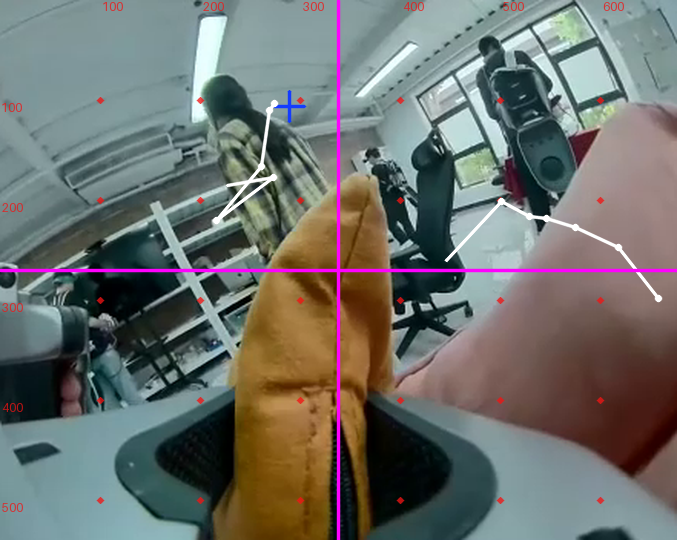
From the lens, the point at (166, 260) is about 1.93 meters away.
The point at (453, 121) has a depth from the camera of 4.17 meters.
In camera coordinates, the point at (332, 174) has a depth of 4.23 meters.
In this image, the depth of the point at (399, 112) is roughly 4.58 meters.
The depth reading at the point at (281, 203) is 0.70 meters.
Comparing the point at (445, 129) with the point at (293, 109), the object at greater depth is the point at (445, 129).
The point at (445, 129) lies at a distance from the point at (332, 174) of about 2.69 meters.
